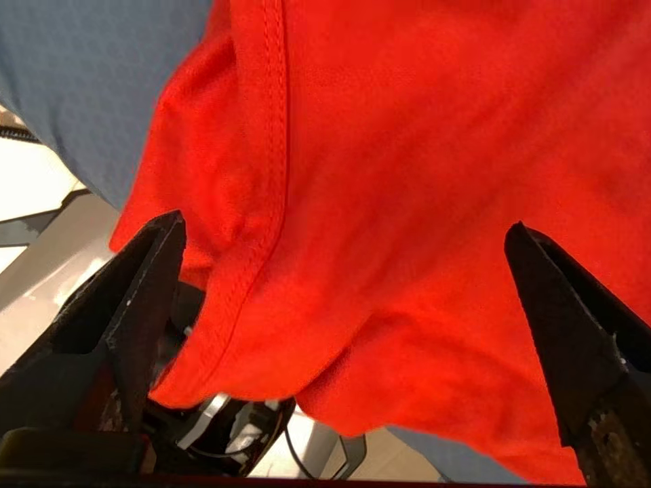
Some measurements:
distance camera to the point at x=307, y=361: 170 mm
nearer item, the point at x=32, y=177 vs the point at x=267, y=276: the point at x=267, y=276
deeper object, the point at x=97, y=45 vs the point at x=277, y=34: the point at x=97, y=45
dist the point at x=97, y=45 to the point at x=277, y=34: 79 mm
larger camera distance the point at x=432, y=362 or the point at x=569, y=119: the point at x=432, y=362
